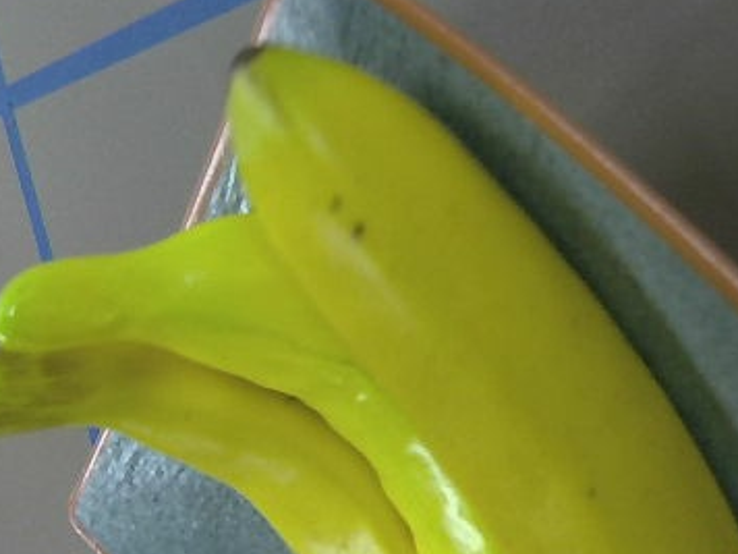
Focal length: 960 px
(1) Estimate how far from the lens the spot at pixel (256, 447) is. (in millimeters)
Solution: ~204 mm.
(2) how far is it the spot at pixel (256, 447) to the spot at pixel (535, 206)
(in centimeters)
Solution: ~7.7 cm.
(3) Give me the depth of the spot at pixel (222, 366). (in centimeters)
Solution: ~19.2 cm.
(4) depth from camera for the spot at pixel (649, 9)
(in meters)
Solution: ~0.205 m.
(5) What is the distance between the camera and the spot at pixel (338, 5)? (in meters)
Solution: ~0.182 m.
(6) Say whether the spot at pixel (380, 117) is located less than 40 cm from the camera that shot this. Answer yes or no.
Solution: Yes.
